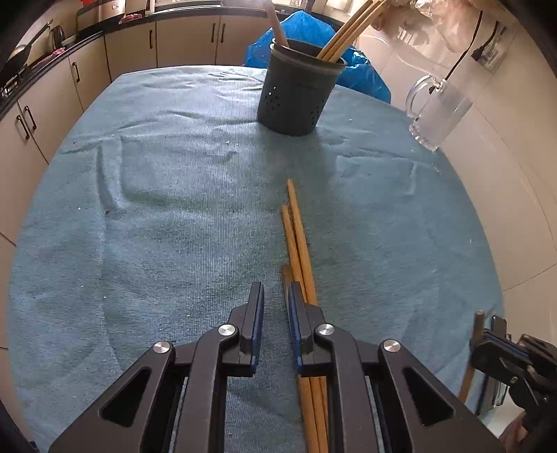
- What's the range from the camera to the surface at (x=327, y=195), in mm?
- It's about 198 mm away.
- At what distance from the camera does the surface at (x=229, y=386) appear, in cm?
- Estimated at 10.9 cm.
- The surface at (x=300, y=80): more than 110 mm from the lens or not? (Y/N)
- Y
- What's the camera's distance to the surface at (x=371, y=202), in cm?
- Depth: 20.9 cm.
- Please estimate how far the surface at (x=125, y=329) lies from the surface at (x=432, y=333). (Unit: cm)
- Roughly 26.6 cm.
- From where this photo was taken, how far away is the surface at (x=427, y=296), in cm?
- Estimated at 17.4 cm.
